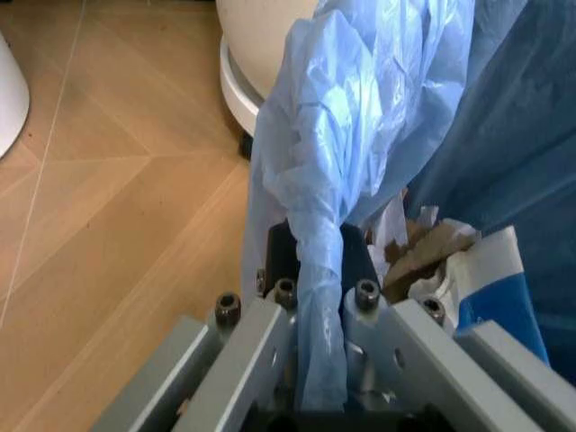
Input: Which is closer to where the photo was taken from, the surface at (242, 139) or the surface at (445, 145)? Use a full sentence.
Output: Looking at the surface at (242, 139) and the surface at (445, 145), what sits nearer the lens is the surface at (445, 145).
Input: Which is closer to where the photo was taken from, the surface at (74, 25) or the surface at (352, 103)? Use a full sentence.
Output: Looking at the surface at (74, 25) and the surface at (352, 103), what sits nearer the lens is the surface at (352, 103).
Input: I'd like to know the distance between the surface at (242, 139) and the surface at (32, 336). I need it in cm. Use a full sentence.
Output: The distance from the surface at (242, 139) to the surface at (32, 336) is 41.9 cm.
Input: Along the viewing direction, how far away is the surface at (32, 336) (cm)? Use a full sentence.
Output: From the lens, the surface at (32, 336) is about 43.5 cm away.
